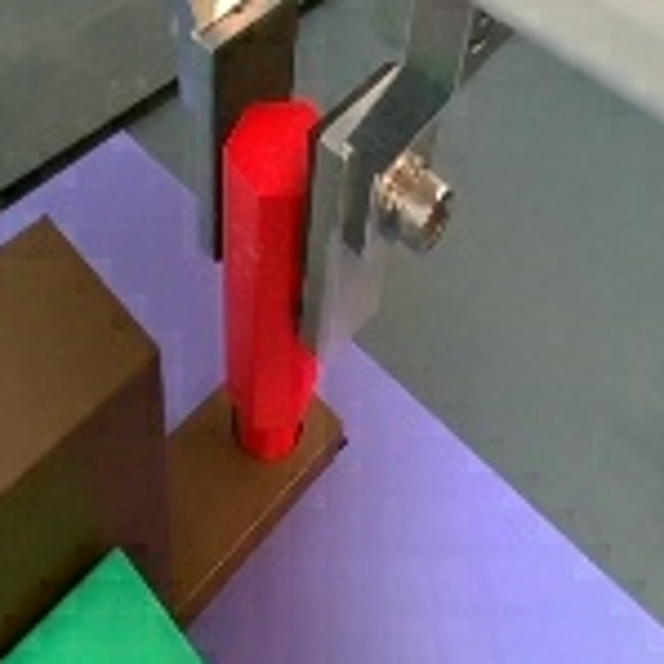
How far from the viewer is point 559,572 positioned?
0.183 m

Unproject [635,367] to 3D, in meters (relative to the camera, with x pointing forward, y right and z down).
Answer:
(0.302, 0.122, 0.012)

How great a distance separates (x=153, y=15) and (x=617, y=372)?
0.256 metres

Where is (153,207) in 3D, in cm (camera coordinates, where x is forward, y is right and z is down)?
(24.1, -6.2, -3.3)

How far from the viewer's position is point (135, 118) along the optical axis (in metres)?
0.361

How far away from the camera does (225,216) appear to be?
146 millimetres

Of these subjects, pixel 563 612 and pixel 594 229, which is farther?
pixel 594 229

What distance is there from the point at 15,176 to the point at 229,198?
0.217 meters

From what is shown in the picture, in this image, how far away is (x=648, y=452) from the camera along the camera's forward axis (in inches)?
10.98

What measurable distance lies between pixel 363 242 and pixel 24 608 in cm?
7.1

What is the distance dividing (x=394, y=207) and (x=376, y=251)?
0.089 ft

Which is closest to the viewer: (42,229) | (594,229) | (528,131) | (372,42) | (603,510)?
(42,229)

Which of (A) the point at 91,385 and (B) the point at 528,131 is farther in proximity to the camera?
(B) the point at 528,131

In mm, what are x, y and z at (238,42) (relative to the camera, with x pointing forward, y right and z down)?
(136, -18, -42)

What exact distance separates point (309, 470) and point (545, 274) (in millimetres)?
182

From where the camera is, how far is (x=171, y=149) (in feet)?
1.148

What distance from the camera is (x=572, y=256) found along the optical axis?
1.099 feet

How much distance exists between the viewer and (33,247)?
111 mm

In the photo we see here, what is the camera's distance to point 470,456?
7.85 inches

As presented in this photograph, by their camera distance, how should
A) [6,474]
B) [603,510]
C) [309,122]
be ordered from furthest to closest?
[603,510], [309,122], [6,474]

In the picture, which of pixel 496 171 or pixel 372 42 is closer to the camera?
pixel 496 171

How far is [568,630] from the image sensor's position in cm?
17.5

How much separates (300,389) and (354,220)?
58 millimetres
